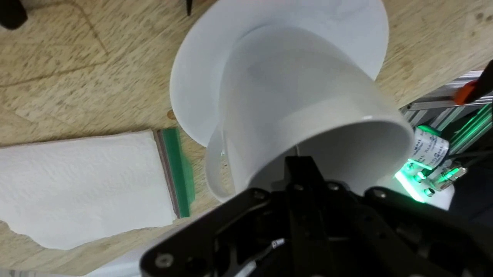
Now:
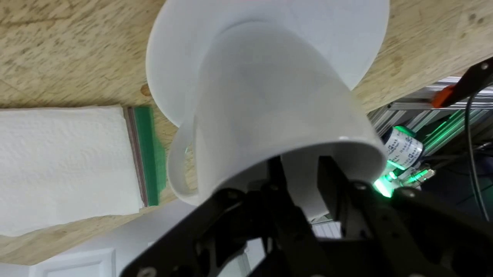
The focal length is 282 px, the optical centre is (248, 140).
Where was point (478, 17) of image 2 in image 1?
[485, 15]
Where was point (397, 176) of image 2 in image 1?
[426, 176]
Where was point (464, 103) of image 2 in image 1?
[490, 97]
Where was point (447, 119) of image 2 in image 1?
[475, 114]
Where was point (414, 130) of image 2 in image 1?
[439, 129]
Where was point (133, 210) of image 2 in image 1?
[167, 222]
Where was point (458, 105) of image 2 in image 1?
[484, 99]
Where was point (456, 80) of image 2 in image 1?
[478, 75]
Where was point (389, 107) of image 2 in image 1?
[409, 108]
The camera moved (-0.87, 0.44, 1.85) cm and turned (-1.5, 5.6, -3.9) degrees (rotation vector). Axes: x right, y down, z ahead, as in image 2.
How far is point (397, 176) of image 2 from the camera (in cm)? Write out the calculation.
In image 1: (426, 176)
Lens distortion: small
Without the rotation = (426, 176) rotated by (1.5, -5.6, 3.9) degrees = (387, 177)
Parallax in x = 387 - 397 = -10 px
Pixels from centre = 387 - 248 = 139 px
Depth = (focal length * move right - pixels from centre * move ahead) / parallax = (282 * (-0.87) - 139 * 1.85) / (-10) = (-245.34 - 257.15) / (-10) = -502.49 / (-10) = 50.2 cm
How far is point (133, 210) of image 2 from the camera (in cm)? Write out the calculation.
In image 1: (167, 222)
Lens distortion: small
Without the rotation = (167, 222) rotated by (1.5, -5.6, 3.9) degrees = (132, 210)
Parallax in x = 132 - 133 = -1 px, too small to triangulate
Depth: about 32.5 cm
